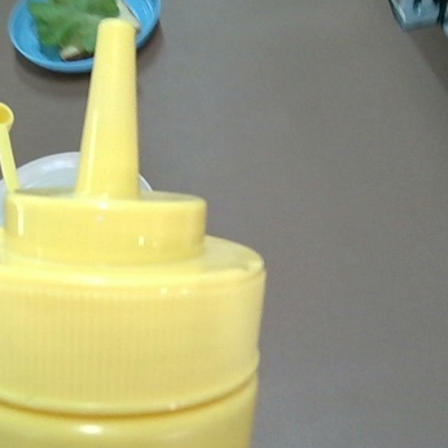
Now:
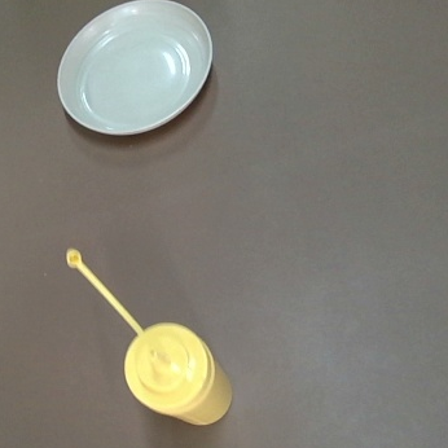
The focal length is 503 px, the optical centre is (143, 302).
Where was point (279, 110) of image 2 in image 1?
hidden
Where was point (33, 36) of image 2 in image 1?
out of view
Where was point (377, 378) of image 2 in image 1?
out of view
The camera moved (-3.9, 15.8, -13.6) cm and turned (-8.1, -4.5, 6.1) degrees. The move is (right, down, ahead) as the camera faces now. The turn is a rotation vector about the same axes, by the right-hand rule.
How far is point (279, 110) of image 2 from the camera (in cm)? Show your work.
Same point in image 1: hidden, so can't triangulate
Depth by eye ≈ 57.5 cm
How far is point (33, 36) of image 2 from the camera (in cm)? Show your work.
Same point in image 1: out of view, so can't triangulate
Depth by eye ≈ 71.5 cm
